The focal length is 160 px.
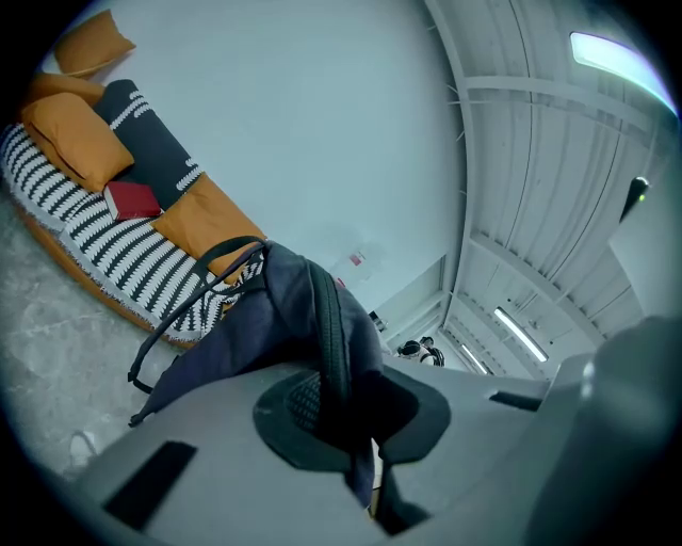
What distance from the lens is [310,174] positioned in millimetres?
973

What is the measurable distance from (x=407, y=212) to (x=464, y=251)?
5.188 ft

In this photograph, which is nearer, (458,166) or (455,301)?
(458,166)

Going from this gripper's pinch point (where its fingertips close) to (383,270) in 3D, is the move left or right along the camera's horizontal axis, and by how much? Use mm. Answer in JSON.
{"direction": "right", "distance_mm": 482}

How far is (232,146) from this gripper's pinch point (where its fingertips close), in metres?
1.148

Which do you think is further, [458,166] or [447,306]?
[447,306]

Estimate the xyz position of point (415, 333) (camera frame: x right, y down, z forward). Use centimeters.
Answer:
(217.6, 184.1, 442.9)

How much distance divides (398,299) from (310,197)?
2.513m

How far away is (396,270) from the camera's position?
2.038 m

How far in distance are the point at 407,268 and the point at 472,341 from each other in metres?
4.340

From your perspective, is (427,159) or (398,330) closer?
(427,159)

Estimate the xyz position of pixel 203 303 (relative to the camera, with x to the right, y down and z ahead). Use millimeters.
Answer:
(-619, 138, 573)

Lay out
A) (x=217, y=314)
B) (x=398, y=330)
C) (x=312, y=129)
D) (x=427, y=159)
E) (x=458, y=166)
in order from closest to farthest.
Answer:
(x=217, y=314) → (x=312, y=129) → (x=427, y=159) → (x=458, y=166) → (x=398, y=330)

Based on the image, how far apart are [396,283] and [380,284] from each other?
0.318 metres

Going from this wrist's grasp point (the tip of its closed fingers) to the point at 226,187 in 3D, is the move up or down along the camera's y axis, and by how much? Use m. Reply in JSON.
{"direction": "up", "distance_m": 0.574}

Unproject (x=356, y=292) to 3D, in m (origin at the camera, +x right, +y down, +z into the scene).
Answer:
(0.168, 0.251, 1.945)

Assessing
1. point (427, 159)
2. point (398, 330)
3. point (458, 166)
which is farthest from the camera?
point (398, 330)

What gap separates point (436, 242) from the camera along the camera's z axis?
6.783ft

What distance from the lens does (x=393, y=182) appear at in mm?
1262

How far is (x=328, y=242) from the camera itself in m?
1.361

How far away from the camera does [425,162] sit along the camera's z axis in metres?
1.244

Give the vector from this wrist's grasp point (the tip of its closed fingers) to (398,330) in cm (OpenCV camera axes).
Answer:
(134.1, 136.2, 357.5)

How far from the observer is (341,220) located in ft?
4.222

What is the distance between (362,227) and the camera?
1418mm

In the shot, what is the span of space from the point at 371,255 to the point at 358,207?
41.7 cm

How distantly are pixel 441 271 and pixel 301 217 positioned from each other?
313.6 centimetres

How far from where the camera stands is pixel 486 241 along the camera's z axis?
1.857 meters
